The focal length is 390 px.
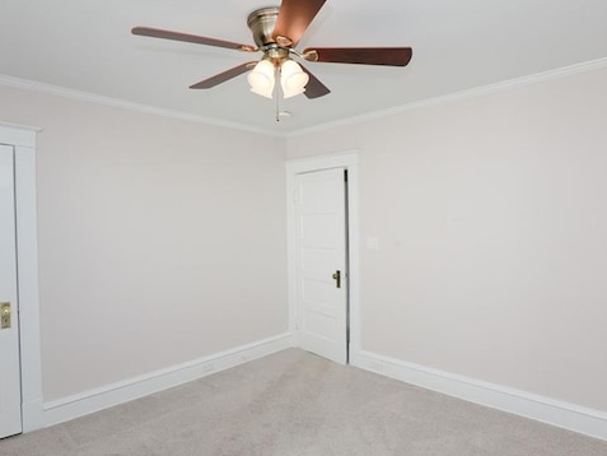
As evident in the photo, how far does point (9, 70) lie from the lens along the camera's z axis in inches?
106

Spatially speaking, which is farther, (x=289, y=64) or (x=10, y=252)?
(x=10, y=252)

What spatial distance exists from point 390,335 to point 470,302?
34.8 inches

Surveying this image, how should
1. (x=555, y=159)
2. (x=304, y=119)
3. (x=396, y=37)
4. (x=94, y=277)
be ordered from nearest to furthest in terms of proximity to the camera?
(x=396, y=37), (x=555, y=159), (x=94, y=277), (x=304, y=119)

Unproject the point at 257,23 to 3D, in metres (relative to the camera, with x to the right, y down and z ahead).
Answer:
(-0.22, -0.98, 1.87)

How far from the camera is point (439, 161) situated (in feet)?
10.8

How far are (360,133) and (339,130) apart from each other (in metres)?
0.29

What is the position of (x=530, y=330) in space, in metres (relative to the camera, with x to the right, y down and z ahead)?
(1.68, 0.76, 2.81)

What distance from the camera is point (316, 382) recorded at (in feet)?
11.8

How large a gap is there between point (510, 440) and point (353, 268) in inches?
76.4

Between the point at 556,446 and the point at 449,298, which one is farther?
the point at 449,298

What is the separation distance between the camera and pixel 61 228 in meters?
3.08

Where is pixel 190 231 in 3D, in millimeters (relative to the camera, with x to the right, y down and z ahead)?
(-1069, 28, 3787)

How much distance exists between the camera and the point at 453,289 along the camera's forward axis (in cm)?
322

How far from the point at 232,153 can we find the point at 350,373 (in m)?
2.51

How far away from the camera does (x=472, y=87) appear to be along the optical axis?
2.97 metres

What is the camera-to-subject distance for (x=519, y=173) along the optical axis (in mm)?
2830

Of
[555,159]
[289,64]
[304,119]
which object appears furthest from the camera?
[304,119]

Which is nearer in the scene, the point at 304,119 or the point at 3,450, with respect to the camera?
the point at 3,450

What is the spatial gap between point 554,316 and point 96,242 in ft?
11.6

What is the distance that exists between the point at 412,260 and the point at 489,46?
6.05 ft

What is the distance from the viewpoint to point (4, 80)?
2808 millimetres

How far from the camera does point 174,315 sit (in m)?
3.69
